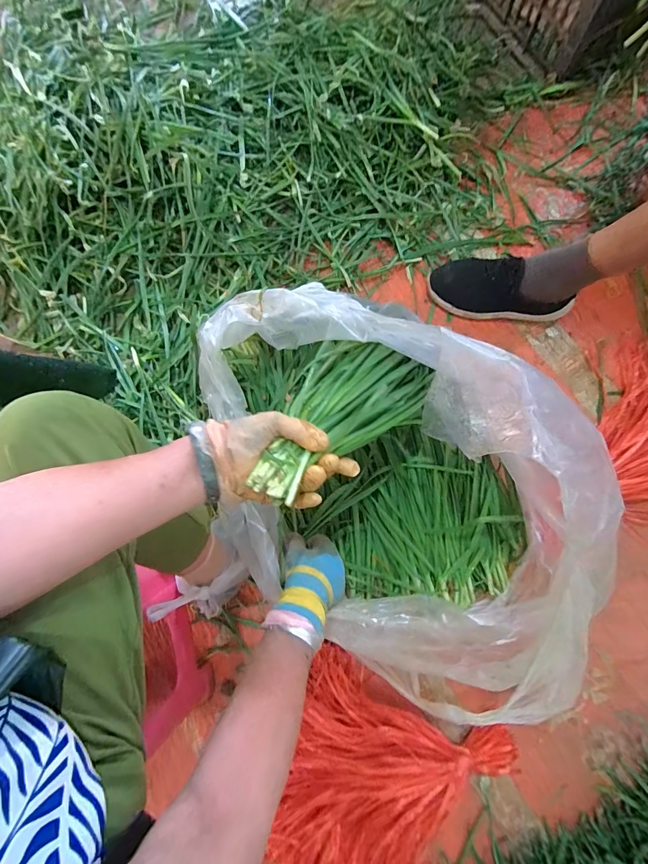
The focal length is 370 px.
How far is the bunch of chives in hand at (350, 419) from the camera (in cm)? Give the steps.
Endpoints: (380, 344), (292, 507)
Physical size ≈ 19.4 cm
Apparent size = √((380 - 292)² + (507 - 344)²) = 185 px
Distance from the camera = focal length · physical size / apparent size = 370 · 19.4 / 185 = 38.8 cm
